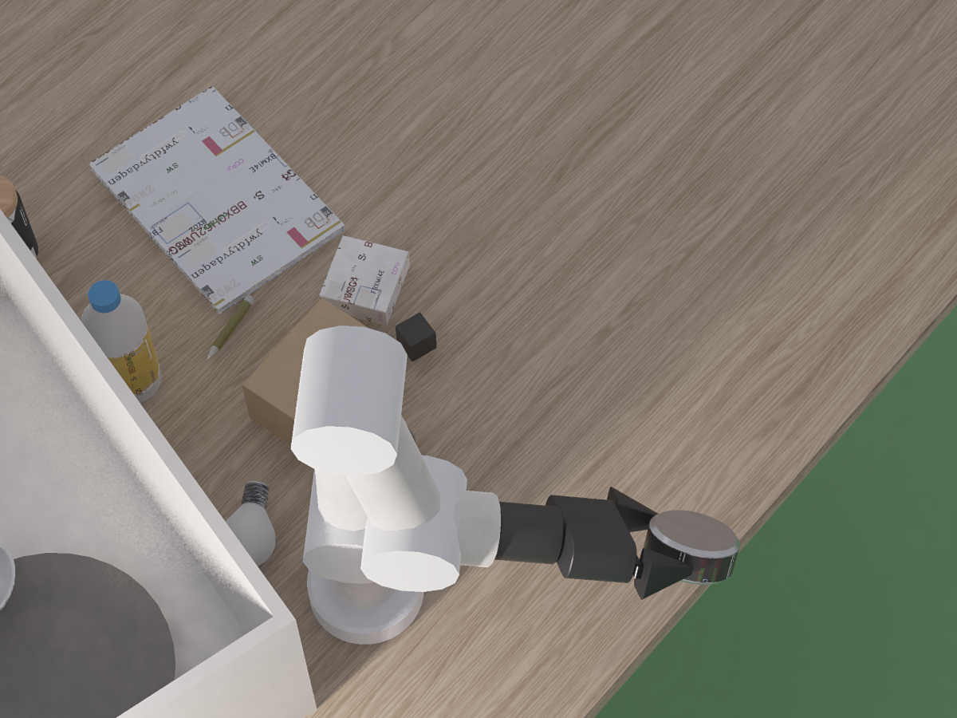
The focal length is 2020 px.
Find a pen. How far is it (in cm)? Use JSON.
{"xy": [231, 325], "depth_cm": 213.6}
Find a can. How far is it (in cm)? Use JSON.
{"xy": [695, 544], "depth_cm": 181.5}
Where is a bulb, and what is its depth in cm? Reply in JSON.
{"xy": [254, 522], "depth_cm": 197.0}
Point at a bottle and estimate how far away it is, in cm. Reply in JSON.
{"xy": [123, 337], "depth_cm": 199.7}
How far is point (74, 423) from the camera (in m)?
2.087
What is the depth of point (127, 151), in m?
2.251
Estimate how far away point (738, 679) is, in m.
2.895
